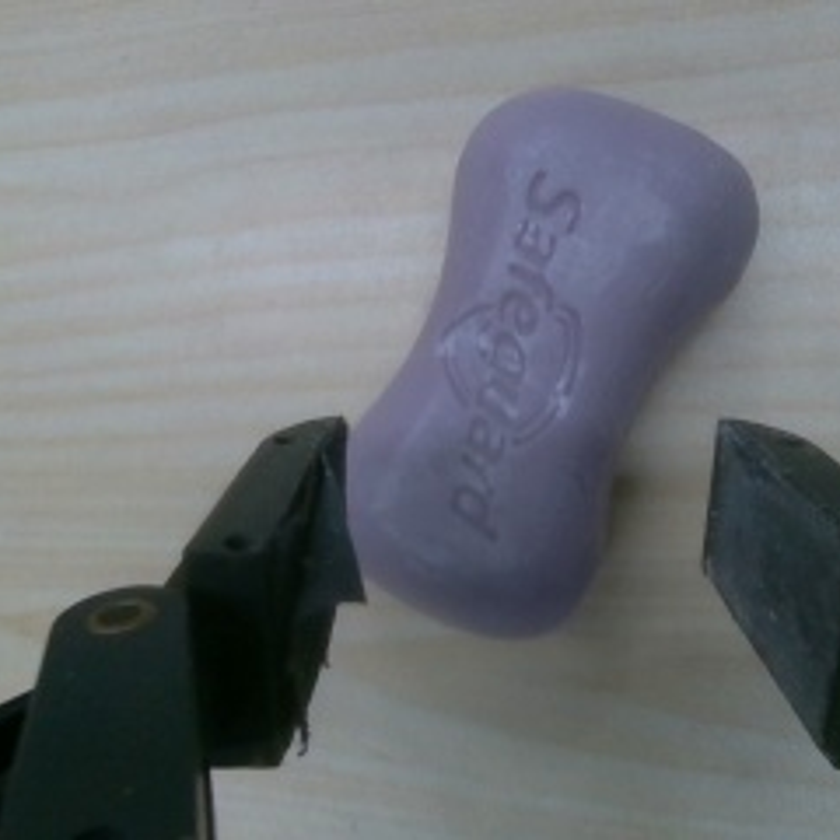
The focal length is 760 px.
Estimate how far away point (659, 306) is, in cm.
12.9
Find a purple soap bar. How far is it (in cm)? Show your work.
Position in the image: (603, 201)
Opposite edges: (409, 603), (651, 113)
Size in the image = sqrt((651 - 409)^2 + (603 - 113)^2) = 547 px
Real size ≈ 9.7 cm
Distance = focal length * real size / size in the image = 760 * 9.7 / 547 = 13.5 cm
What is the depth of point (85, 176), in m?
0.180
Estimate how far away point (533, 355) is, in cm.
13.0
